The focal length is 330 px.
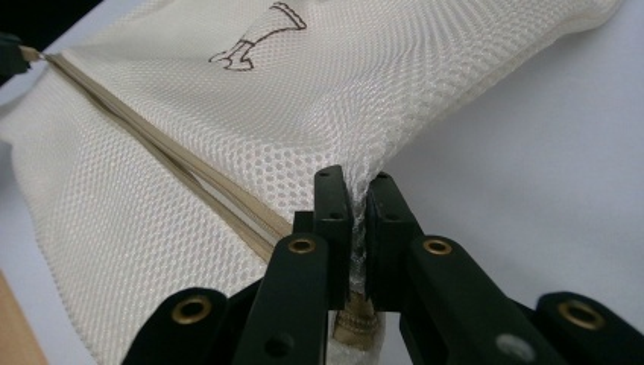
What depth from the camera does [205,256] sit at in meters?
0.140

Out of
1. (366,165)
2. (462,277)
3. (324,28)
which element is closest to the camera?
(462,277)

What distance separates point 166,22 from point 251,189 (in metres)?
0.289

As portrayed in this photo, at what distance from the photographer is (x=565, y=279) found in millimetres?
144

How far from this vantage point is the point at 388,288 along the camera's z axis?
0.261 feet

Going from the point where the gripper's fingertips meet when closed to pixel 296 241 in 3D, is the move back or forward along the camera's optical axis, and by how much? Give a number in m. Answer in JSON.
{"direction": "back", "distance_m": 0.039}

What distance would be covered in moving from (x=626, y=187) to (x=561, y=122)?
44mm

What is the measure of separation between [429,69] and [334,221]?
0.079 metres

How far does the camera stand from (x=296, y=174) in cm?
13.1

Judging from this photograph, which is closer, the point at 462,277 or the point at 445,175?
the point at 462,277

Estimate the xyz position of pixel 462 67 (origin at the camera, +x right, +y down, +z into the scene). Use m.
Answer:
(0.051, -0.042, 0.118)

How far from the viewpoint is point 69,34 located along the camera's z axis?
451mm

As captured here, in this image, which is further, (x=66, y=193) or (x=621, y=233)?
(x=66, y=193)

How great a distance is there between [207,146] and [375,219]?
110mm

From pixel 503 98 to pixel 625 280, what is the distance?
109mm

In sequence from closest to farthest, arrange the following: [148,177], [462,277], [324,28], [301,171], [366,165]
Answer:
[462,277], [366,165], [301,171], [148,177], [324,28]

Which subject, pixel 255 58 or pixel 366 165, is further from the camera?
pixel 255 58

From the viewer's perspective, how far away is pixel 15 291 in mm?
238

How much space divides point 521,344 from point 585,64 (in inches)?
8.24

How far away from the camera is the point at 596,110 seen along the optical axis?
0.175m

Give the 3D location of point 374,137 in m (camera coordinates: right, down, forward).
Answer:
(0.017, -0.015, 0.107)

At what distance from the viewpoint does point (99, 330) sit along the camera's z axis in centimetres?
15.3

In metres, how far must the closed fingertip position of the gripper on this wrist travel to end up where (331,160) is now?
0.023

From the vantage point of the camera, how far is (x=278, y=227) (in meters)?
0.123

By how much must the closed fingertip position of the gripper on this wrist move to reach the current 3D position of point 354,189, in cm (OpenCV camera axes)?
(0.1, -0.6, -1.2)

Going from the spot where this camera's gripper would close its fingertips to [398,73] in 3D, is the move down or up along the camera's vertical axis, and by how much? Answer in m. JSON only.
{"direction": "up", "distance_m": 0.053}

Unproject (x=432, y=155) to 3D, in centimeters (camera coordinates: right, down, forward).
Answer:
(6.4, -1.6, 19.1)
